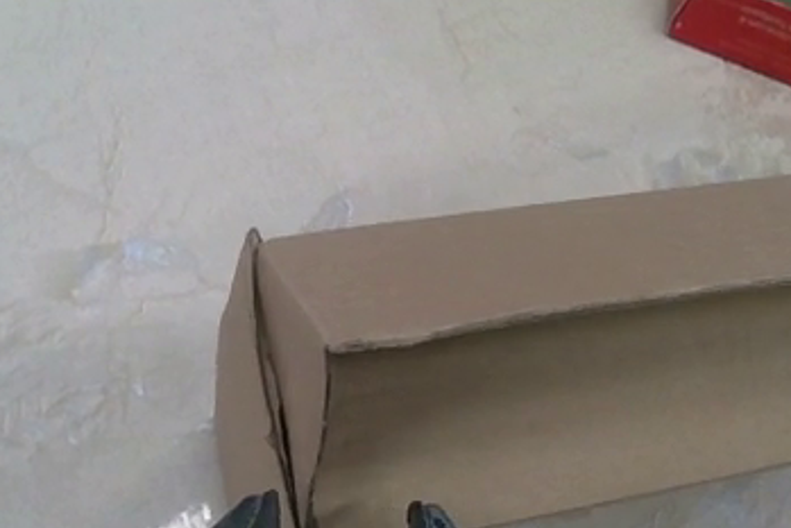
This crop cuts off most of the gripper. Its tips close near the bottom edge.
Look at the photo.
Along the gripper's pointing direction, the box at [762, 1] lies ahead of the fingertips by 32.4 cm.
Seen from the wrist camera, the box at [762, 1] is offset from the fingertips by 18.6 cm right.
